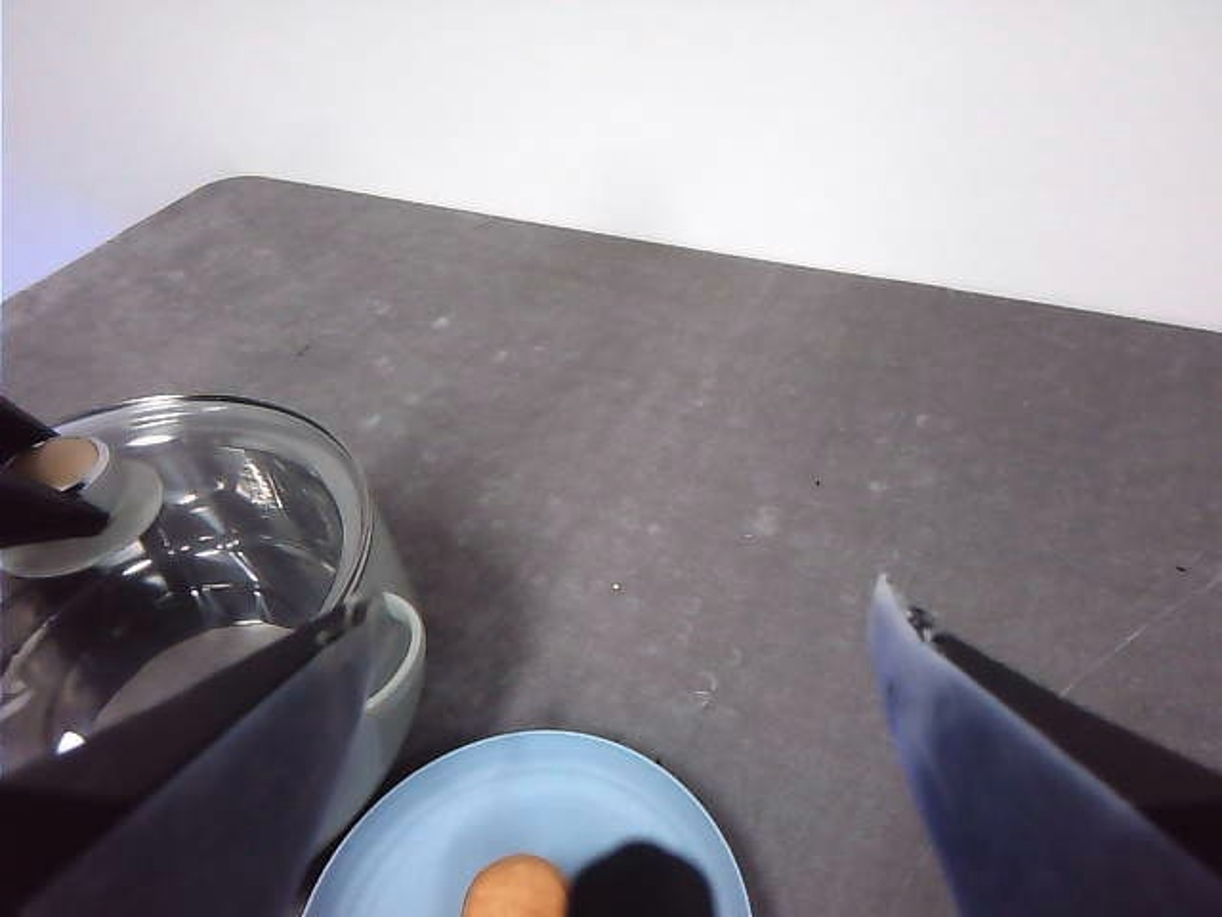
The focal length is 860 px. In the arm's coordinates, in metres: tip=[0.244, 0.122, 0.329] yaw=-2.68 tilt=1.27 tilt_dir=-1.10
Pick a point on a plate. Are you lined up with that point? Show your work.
Plate: pixel (562, 797)
Going straight down, the gripper lands: below the picture
Offset right in the picture ≈ -0.033 m
Offset up in the picture ≈ 0.144 m
Picture right, in the arm's axes = (cos(yaw), sin(yaw)) = (cos(-2.68), sin(-2.68)) = (-0.895, -0.445)
Picture up, in the arm's axes = (-sin(yaw), cos(yaw)) = (0.445, -0.895)
Move = offset right × picture right + offset up × picture up = -0.033 × (-0.895, -0.445) + 0.144 × (0.445, -0.895) = (0.094, -0.114) m
Target = tip + move = (0.244, 0.122) + (0.094, -0.114) = (0.338, 0.008) m
Distance to move = √(0.094² + (-0.114)²) = 0.148 m
Lined up (within 0.02 m)? 0.148 ≥ 0.02, so no
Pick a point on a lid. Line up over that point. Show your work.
Lid: pixel (235, 535)
Going straight down, the gripper lands: below the picture
Offset right in the picture ≈ -0.225 m
Offset up in the picture ≈ 0.268 m
Picture right, in the arm's axes = (cos(yaw), sin(yaw)) = (cos(-2.68), sin(-2.68)) = (-0.895, -0.445)
Picture up, in the arm's axes = (-sin(yaw), cos(yaw)) = (0.445, -0.895)
Move = offset right × picture right + offset up × picture up = -0.225 × (-0.895, -0.445) + 0.268 × (0.445, -0.895) = (0.321, -0.140) m
Target = tip + move = (0.244, 0.122) + (0.321, -0.140) = (0.565, -0.018) m
Distance to move = √(0.321² + (-0.140)²) = 0.350 m
Lined up before moving (within 0.02 m)? 0.350 ≥ 0.02, so no
